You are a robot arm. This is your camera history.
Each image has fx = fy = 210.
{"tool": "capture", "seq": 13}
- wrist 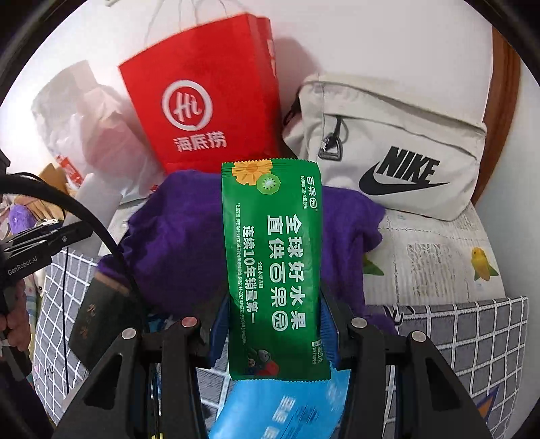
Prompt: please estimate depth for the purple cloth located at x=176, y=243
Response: Approx. 0.284m.

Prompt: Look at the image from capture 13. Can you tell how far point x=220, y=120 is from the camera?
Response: Approx. 0.263m.

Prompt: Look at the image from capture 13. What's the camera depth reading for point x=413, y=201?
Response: Approx. 0.253m.

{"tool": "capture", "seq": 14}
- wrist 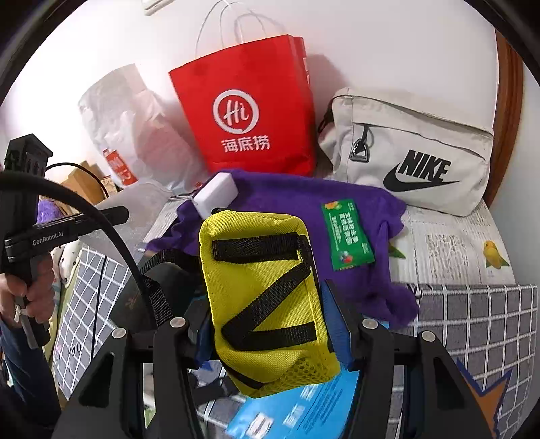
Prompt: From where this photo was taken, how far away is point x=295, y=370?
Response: Approx. 0.080m.

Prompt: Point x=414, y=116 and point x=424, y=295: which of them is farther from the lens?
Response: Point x=414, y=116.

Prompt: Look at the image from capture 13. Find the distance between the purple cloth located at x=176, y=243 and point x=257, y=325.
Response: Approx. 0.236m.

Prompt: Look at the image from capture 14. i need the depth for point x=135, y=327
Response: Approx. 0.185m.

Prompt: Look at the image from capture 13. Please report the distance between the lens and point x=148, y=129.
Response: Approx. 0.287m.

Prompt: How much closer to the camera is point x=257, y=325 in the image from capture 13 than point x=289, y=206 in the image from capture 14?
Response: 0.262m.

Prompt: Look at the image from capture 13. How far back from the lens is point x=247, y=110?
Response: Approx. 0.248m.

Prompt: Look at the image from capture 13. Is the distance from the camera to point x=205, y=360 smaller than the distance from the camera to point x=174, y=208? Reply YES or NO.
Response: YES.

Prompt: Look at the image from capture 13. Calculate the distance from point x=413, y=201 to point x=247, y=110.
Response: Approx. 0.270m.

